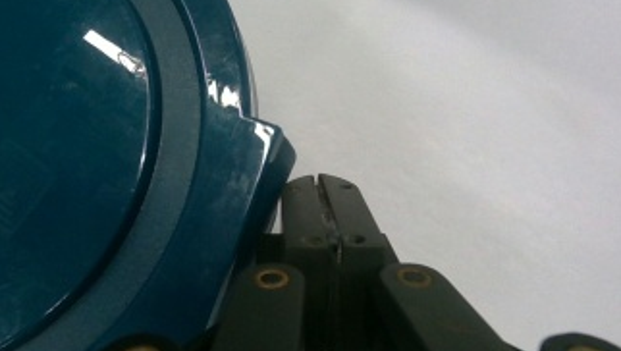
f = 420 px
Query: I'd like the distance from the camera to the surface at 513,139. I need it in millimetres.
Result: 163 mm
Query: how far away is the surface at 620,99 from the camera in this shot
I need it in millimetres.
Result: 168 mm
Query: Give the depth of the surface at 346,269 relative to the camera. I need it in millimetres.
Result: 77 mm
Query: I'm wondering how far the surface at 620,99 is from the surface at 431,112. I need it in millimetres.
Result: 72 mm
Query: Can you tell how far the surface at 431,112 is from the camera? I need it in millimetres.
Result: 165 mm
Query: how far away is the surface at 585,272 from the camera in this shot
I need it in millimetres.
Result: 153 mm
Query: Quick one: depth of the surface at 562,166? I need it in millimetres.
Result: 161 mm
